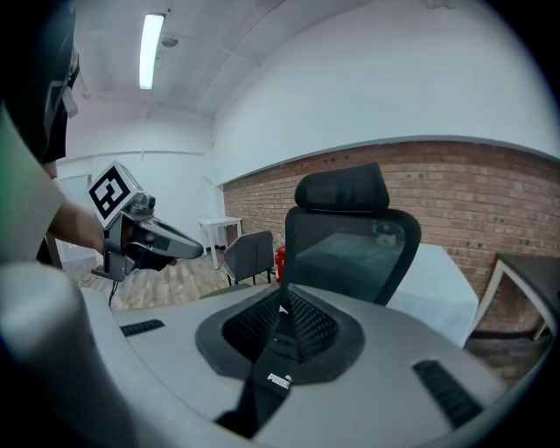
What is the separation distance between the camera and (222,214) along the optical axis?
2636 mm

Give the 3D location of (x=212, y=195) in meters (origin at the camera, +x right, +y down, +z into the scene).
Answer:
(-1.452, -0.538, 2.517)

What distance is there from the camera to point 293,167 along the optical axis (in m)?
1.27

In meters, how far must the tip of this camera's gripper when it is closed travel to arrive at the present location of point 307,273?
0.43

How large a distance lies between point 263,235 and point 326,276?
639mm

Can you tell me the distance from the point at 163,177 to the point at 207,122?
145.8 centimetres

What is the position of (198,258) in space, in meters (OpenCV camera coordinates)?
(-1.616, 0.713, 2.235)

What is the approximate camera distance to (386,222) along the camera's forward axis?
0.30 meters

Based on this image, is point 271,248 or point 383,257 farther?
point 271,248

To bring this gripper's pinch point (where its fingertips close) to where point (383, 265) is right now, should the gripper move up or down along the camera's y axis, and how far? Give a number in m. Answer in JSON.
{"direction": "down", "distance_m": 0.066}

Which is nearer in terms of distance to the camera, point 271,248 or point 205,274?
point 271,248

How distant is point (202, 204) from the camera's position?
2.40 metres

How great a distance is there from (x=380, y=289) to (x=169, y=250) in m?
0.47

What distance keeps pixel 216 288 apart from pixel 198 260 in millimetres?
1051

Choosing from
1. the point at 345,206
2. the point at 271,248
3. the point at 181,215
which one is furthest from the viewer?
the point at 181,215

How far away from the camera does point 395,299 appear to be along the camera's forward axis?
352 mm

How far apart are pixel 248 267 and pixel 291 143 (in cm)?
112.6

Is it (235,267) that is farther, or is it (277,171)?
(277,171)

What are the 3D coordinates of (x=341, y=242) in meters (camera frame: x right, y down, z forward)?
(0.193, 0.069, 0.404)

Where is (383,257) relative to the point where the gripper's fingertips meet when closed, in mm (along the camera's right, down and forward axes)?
(279, 44, 190)

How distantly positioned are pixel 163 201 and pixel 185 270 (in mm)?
1289

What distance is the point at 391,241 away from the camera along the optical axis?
0.28m

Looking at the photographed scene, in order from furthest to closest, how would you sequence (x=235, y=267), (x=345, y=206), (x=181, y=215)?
(x=181, y=215) > (x=235, y=267) > (x=345, y=206)

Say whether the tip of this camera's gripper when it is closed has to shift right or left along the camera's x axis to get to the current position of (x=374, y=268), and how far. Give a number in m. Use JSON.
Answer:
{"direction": "right", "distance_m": 0.265}

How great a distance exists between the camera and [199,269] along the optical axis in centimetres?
183.5

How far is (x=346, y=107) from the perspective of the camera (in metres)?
0.70

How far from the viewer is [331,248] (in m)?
0.43
